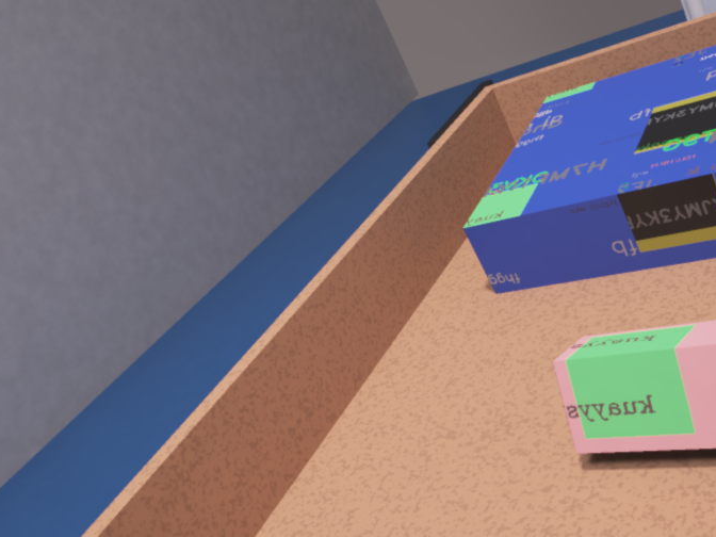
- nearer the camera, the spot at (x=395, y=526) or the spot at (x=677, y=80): The spot at (x=395, y=526).
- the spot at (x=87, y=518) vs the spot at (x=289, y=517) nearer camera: The spot at (x=289, y=517).
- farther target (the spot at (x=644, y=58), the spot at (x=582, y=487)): The spot at (x=644, y=58).
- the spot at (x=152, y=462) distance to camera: 440 mm.
